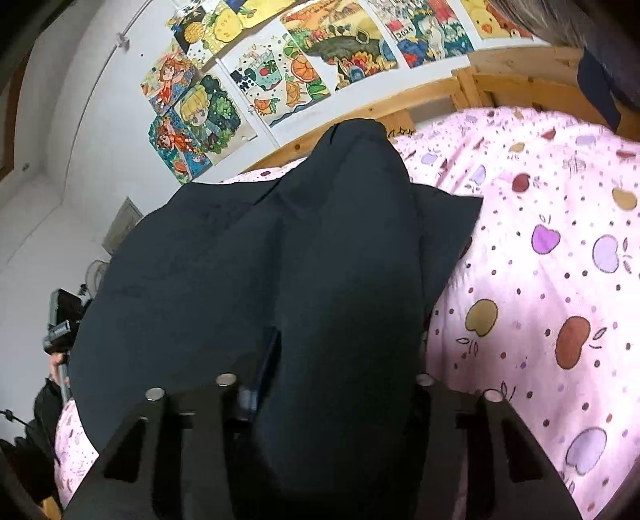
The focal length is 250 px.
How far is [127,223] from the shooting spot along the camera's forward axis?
1.285 metres

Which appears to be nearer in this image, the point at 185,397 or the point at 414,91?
the point at 185,397

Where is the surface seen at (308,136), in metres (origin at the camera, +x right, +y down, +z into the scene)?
(-0.050, -0.450, 0.750)

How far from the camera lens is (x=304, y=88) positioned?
671 mm

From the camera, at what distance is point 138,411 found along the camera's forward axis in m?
0.051

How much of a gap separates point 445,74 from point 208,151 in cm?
96.2

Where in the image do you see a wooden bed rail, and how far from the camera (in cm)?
(440, 96), 55.3 cm

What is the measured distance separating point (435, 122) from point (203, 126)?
885 millimetres

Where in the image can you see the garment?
(320, 260)

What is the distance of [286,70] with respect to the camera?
62.8 centimetres

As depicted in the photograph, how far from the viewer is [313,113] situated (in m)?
0.729

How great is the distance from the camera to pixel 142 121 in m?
0.787

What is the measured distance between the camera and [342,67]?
1.965 feet

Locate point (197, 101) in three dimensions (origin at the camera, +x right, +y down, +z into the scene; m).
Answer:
(-0.507, -0.675, 0.726)

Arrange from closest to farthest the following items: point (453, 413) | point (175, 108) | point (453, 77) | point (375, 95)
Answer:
1. point (453, 413)
2. point (453, 77)
3. point (375, 95)
4. point (175, 108)

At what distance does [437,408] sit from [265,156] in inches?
38.40

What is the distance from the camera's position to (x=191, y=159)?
0.915 meters

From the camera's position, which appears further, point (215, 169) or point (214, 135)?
point (215, 169)

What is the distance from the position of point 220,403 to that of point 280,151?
872mm
